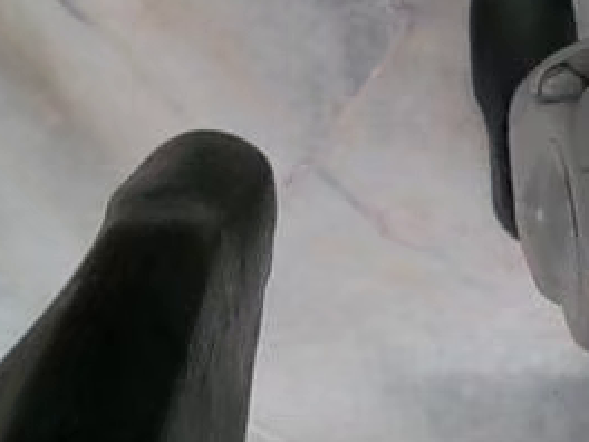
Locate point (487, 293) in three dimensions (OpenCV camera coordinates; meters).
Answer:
(0.130, 0.048, 0.605)

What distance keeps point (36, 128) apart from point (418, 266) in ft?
0.88

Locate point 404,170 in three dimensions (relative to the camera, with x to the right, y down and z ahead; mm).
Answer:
(72, -33, 587)

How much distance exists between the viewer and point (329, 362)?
63.6 cm

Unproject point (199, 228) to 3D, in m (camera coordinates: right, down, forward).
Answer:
(-0.008, 0.000, 0.080)

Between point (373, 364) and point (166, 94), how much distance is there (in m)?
0.23

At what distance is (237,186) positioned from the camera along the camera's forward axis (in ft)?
0.30

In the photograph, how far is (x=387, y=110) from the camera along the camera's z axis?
1.892 feet

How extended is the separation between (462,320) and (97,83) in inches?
11.28

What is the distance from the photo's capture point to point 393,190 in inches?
23.32

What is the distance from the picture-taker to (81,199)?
63.2 centimetres

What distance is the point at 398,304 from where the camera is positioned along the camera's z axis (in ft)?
2.02

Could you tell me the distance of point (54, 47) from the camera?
604 millimetres

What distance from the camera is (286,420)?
0.65 meters

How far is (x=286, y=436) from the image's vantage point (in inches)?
25.86

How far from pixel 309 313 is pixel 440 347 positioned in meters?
0.09
